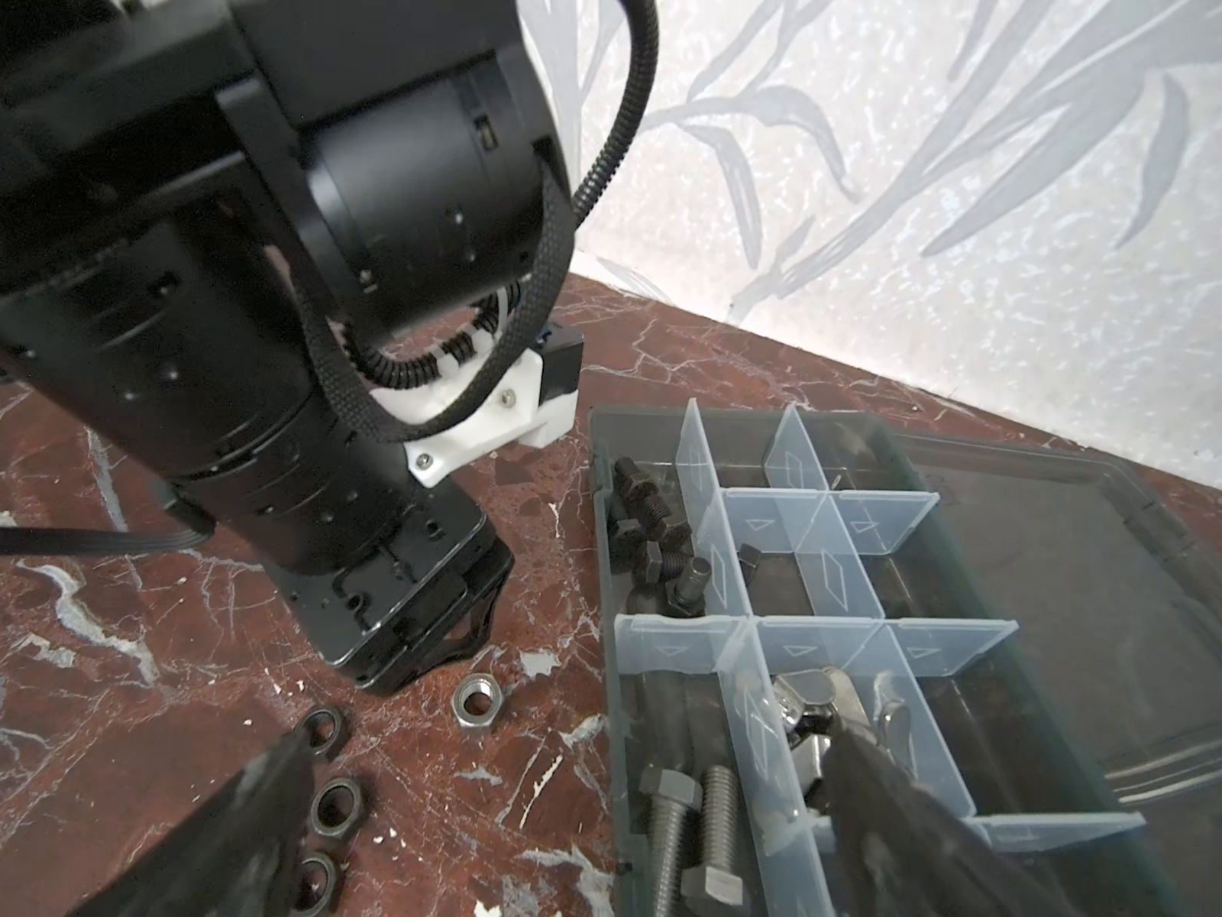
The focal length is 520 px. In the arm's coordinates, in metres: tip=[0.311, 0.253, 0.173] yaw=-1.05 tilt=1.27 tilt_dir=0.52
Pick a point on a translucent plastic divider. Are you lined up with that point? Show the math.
Translucent plastic divider: pixel (880, 513)
Where the gripper would land if lowered vertically: (545, 909)
Gap right in the image ≈ 0.191 m
Gap up in the image ≈ 0.162 m
Image right, in the arm's axes = (cos(yaw), sin(yaw)) = (cos(-1.05), sin(-1.05)) = (0.498, -0.867)
Image up, in the arm's axes = (-sin(yaw), cos(yaw)) = (0.867, 0.498)
Move = gap right × image right + gap up × image up = 0.191 × (0.498, -0.867) + 0.162 × (0.867, 0.498) = (0.236, -0.085) m
Target = tip + move = (0.311, 0.253) + (0.236, -0.085) = (0.547, 0.168) m
Length of the move = √(0.236² + (-0.085)²) = 0.251 m
Lined up (within 0.02 m)? 0.251 ≥ 0.02, so no
